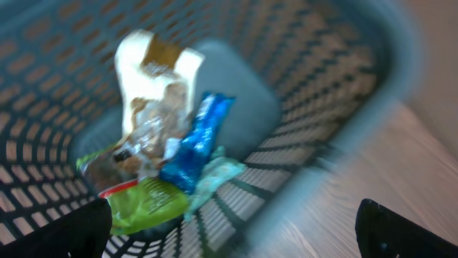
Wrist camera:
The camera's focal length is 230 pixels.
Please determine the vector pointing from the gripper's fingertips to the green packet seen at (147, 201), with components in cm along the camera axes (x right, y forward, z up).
-11.8, 23.6, -6.9
